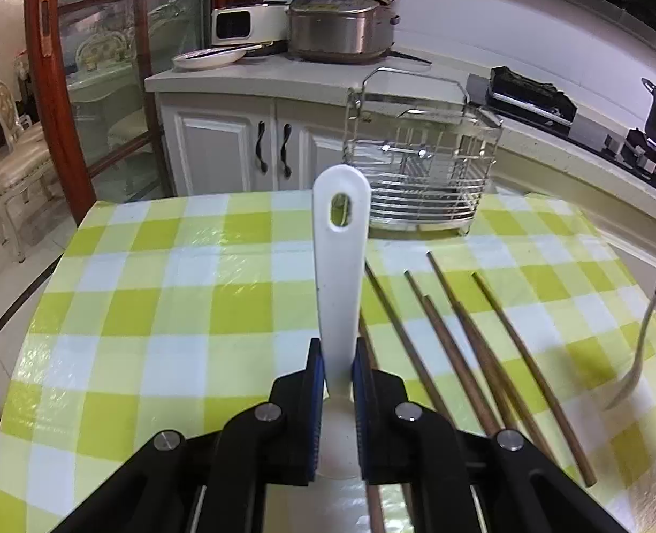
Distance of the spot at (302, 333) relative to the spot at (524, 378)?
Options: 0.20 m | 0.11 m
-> 0.20 m
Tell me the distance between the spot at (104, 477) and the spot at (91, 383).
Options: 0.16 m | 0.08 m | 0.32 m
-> 0.08 m
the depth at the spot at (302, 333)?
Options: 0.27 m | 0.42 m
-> 0.27 m
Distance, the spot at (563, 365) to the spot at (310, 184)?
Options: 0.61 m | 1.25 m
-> 0.61 m
